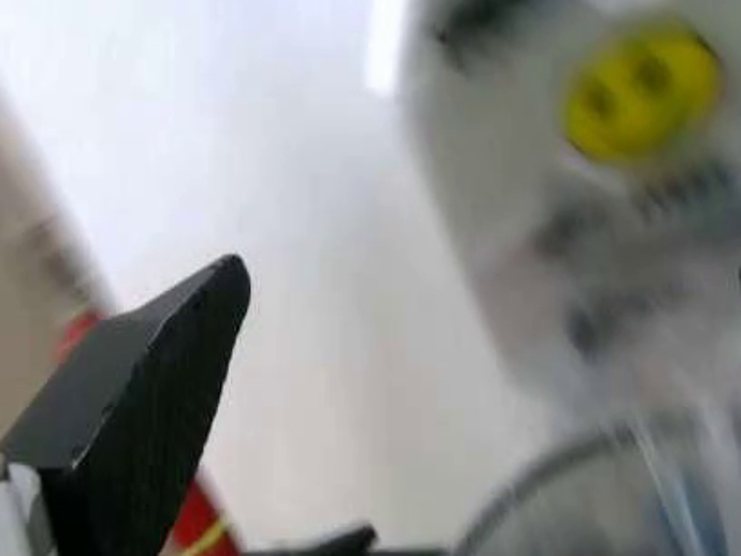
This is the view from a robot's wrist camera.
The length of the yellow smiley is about 100mm.
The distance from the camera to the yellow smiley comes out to 362mm.
